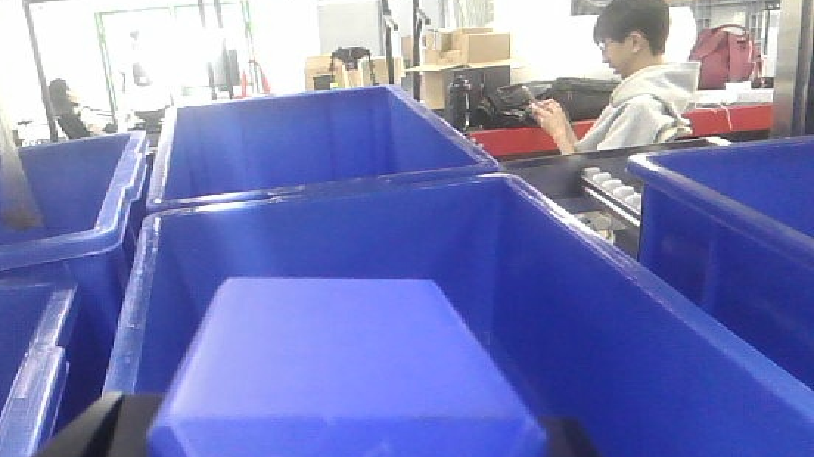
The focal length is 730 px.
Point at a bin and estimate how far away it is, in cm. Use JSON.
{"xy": [261, 148], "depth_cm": 111.8}
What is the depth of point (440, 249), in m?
0.708
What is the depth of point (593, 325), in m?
0.534
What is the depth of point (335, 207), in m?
0.677
